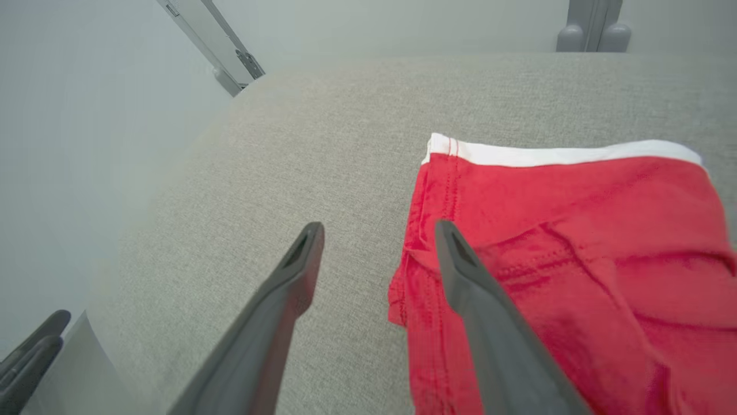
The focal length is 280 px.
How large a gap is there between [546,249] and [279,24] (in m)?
0.953

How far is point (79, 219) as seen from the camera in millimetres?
760

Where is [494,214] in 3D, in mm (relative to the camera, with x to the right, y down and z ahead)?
(67, 4, 150)

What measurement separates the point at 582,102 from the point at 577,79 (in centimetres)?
3.5

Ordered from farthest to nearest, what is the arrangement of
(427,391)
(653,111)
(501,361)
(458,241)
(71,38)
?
(71,38)
(653,111)
(427,391)
(458,241)
(501,361)

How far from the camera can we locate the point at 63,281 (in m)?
0.692

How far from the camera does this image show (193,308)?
27.0 centimetres

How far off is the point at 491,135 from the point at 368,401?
0.215 m

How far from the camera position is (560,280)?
0.116m

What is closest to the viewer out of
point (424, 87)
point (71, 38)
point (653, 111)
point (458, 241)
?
point (458, 241)

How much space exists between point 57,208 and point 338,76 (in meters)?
0.841

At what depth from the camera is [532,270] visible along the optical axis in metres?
0.123

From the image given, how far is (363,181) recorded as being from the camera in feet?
0.858

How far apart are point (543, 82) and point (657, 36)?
0.381 meters

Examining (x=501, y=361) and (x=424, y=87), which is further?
(x=424, y=87)

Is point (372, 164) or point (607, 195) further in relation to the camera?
point (372, 164)

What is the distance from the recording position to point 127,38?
2.498ft

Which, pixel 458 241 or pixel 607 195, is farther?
pixel 607 195

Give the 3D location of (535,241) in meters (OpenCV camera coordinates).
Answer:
(0.077, 0.016, 0.130)

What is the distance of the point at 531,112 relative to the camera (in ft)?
0.776

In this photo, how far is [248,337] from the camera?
64 millimetres

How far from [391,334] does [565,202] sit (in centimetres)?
12.6

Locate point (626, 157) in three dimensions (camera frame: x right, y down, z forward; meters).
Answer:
(0.134, -0.026, 0.143)
